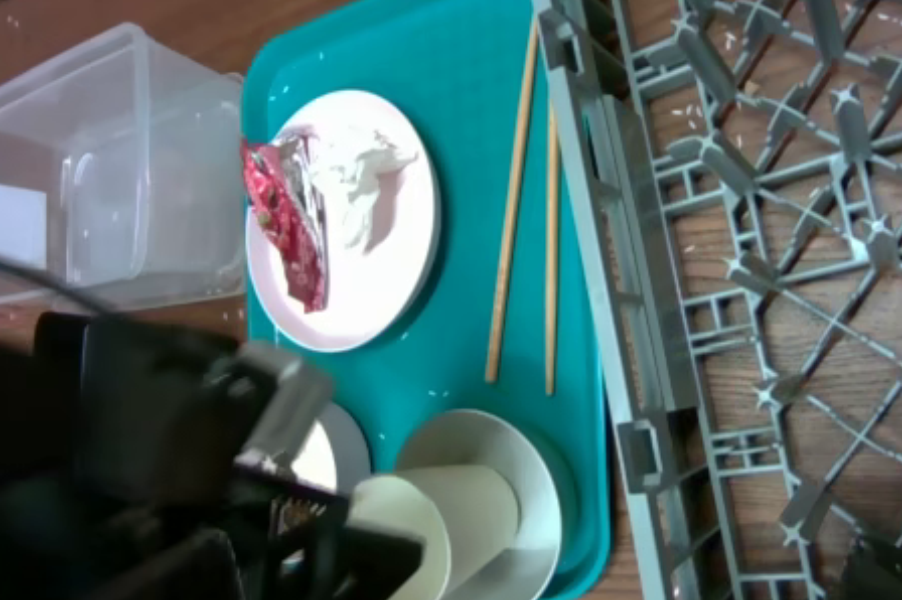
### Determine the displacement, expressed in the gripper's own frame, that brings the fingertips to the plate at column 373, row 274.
Left: 4.7 in, down: 3.4 in, forward: 14.6 in.

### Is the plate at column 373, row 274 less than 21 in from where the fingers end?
Yes.

